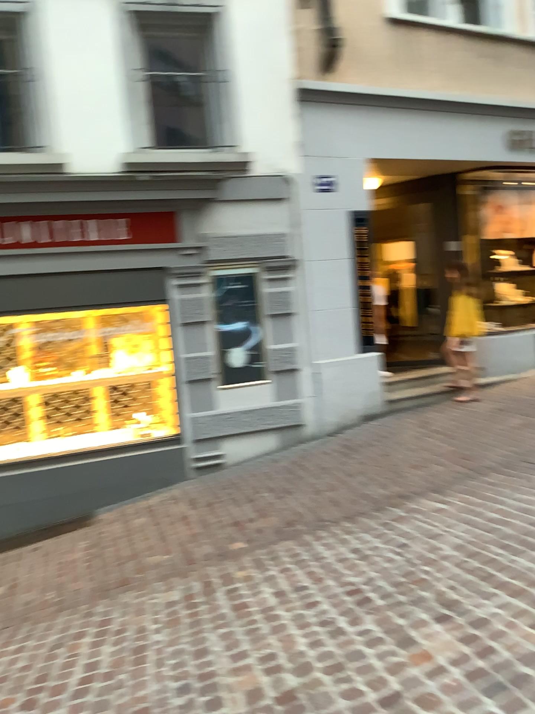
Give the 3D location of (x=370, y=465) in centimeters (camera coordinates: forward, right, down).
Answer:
(476, 84, 93)

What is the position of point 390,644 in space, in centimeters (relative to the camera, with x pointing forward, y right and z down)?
(250, 52, 124)

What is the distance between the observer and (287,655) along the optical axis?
101 inches

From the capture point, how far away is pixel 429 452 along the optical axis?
194 inches

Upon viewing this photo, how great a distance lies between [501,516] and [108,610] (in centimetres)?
233

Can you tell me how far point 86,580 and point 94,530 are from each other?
63cm

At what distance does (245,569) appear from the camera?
3.51m

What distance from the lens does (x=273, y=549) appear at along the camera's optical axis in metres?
3.72

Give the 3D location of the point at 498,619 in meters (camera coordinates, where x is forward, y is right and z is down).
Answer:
(2.54, 0.99, 1.15)

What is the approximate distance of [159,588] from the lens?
353 centimetres

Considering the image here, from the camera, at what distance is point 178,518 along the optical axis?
4371mm

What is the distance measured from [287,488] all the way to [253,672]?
214 cm

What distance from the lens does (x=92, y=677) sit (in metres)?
2.73

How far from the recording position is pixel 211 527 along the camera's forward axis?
4.19 meters

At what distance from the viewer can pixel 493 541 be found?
10.5 feet
